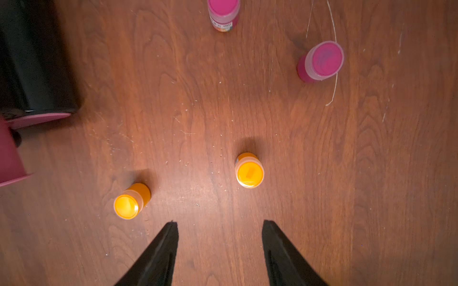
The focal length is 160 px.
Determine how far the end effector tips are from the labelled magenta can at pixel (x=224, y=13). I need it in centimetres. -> 18.6 cm
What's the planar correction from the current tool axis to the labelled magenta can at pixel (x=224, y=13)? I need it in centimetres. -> Left 0.1 cm / up 12.4 cm
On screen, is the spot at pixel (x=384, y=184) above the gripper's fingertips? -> Yes
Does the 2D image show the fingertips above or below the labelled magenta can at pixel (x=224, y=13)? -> Below
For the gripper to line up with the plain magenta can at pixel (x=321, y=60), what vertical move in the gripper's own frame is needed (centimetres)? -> Up 8.4 cm
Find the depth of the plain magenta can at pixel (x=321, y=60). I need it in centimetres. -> 16.5 cm
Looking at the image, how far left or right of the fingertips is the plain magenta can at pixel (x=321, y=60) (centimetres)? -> Right 9.9 cm
